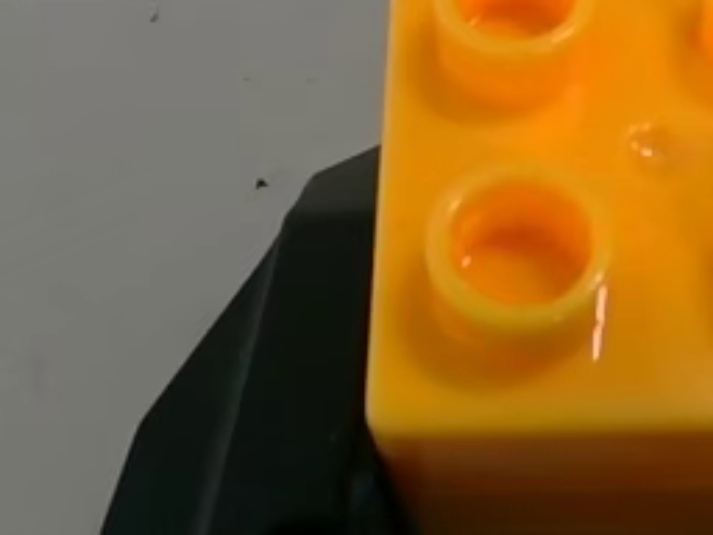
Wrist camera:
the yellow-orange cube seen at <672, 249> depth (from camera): 6.3 cm
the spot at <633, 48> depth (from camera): 7.0 cm
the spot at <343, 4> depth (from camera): 11.6 cm
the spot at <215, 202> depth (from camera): 10.4 cm
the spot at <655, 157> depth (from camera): 6.6 cm
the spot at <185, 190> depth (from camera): 10.5 cm
